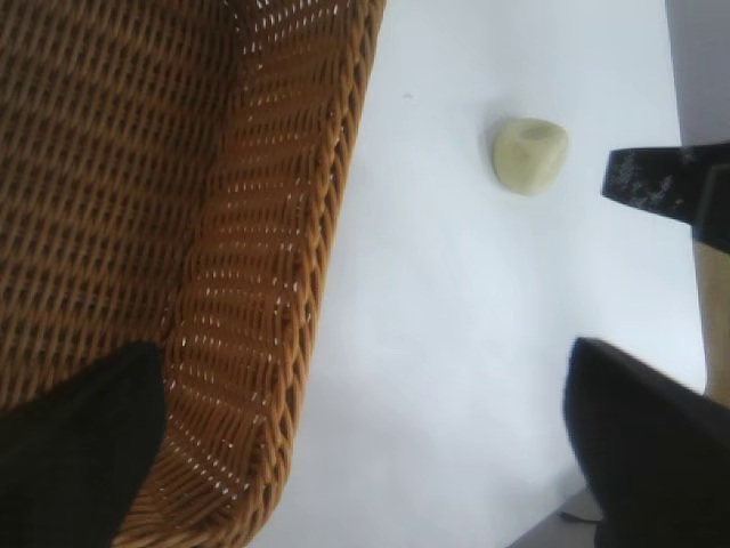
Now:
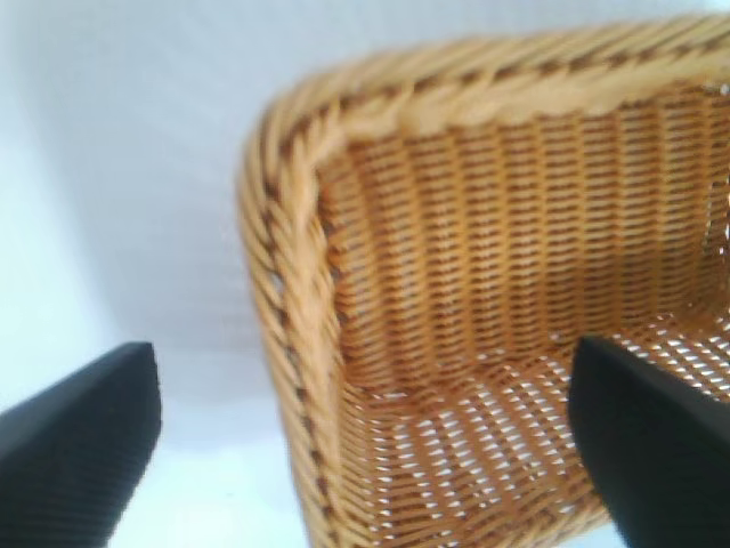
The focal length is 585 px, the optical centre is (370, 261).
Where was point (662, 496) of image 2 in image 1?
on the gripper
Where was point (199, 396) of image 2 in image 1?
out of view
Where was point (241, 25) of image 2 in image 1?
out of view
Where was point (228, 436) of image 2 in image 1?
out of view
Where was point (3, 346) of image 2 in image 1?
out of view
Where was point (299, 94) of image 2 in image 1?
out of view
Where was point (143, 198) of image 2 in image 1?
out of view
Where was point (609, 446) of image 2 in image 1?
on the gripper
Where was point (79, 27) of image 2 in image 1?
out of view
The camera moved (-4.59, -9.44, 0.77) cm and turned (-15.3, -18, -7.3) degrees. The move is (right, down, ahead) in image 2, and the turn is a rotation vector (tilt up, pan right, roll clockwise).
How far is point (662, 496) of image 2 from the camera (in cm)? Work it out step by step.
Same point in image 1: it moves with the camera, so can't triangulate
Estimated depth ≈ 9.1 cm
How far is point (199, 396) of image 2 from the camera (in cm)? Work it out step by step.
Same point in image 1: out of view, so can't triangulate
Estimated depth ≈ 27.7 cm
